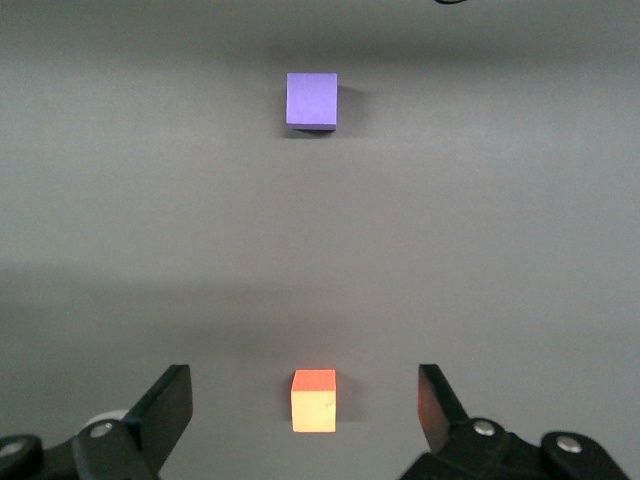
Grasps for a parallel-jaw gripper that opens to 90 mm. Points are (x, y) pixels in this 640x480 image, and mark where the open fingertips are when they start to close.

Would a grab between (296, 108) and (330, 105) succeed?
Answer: No

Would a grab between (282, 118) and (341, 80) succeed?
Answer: Yes

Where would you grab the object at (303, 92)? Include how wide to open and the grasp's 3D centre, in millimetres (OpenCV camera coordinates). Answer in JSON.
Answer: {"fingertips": [[282, 104], [344, 104]], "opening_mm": 80, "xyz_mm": [-12, -178, 501]}

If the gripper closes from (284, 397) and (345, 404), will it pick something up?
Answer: Yes

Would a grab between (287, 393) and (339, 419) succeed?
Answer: Yes

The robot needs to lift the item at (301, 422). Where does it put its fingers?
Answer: [[287, 400], [341, 401]]

